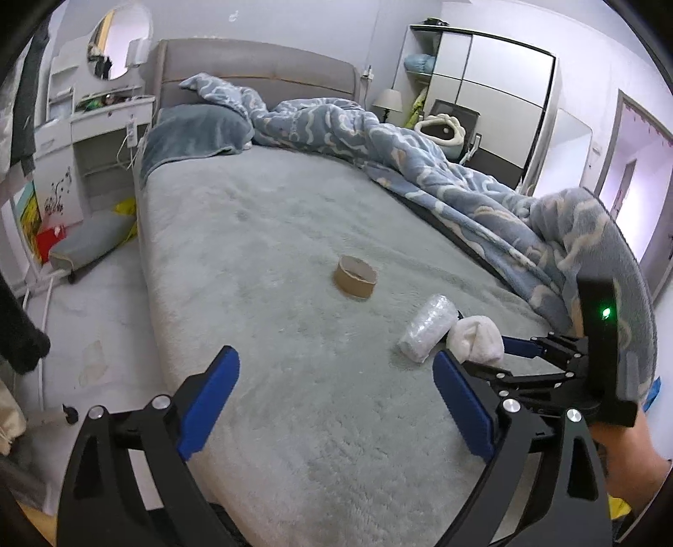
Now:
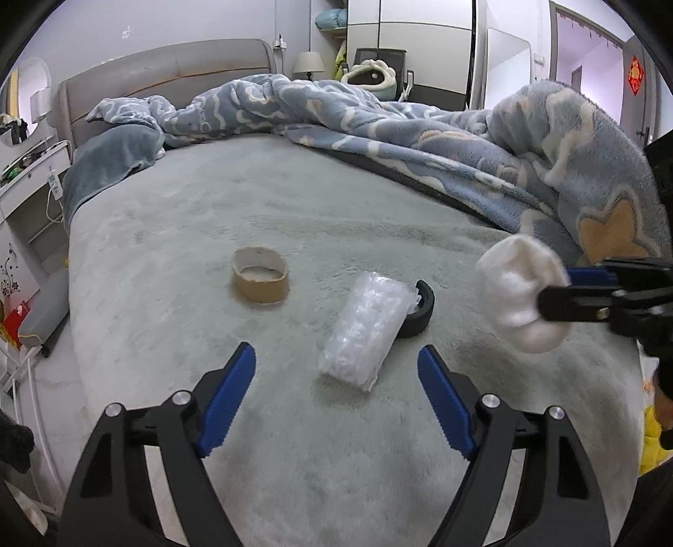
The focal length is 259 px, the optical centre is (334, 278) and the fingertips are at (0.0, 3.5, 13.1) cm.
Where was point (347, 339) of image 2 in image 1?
[424, 327]
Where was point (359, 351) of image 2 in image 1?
[428, 337]
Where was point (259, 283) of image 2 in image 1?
[359, 281]
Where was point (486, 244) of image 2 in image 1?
[503, 302]
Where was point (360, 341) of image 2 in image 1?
[430, 331]
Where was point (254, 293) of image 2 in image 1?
[350, 287]
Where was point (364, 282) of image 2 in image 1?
[437, 298]
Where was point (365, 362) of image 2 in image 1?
[425, 343]
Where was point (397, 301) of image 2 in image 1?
[452, 317]
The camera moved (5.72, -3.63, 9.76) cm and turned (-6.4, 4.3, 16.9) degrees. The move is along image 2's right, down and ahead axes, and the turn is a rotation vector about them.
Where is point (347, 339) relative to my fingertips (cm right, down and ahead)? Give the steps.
Same point in image 1: (424, 327)
Lens distortion: small
Without the rotation = (424, 327) rotated by (6.4, -4.3, -16.9) degrees = (408, 273)
Parallax in y = 273 − 339 = -66 px
Pixels from centre = 273 − 278 = -5 px
Depth = (focal length × move down − pixels from centre × move ahead) / parallax = (259 × (-3.63) − (-5) × 9.76) / (-66) = (-940.17 − (-48.8)) / (-66) = -891.37 / (-66) = 13.5 cm
Right of the camera = (x − centre x) × depth / focal length = (347 − 334) × 13.5 / 259 = 0.7 cm
Down from the camera = (y − centre y) × depth / focal length = (339 − 278) × 13.5 / 259 = 3.2 cm
Offset = (right, down, depth) − fingertips = (0.7, 3.2, 13.5) − (0.0, 3.5, 13.1) = (0.7, -0.3, 0.4) cm
Between the fingers? yes
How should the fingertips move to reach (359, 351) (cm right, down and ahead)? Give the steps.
Same point in image 1: (428, 337)
Lens distortion: small
Without the rotation = (428, 337) rotated by (6.4, -4.3, -16.9) degrees = (414, 281)
Parallax in y = 281 − 351 = -70 px
Pixels from centre = 281 − 278 = 3 px
Depth = (focal length × move down − pixels from centre × move ahead) / parallax = (259 × (-3.63) − 3 × 9.76) / (-70) = (-940.17 − 29.28) / (-70) = -969.45 / (-70) = 13.8 cm
Right of the camera = (x − centre x) × depth / focal length = (359 − 334) × 13.8 / 259 = 1.3 cm
Down from the camera = (y − centre y) × depth / focal length = (351 − 278) × 13.8 / 259 = 3.9 cm
Offset = (right, down, depth) − fingertips = (1.3, 3.9, 13.8) − (0.0, 3.5, 13.1) = (1.3, 0.4, 0.7) cm
Between the fingers? maybe
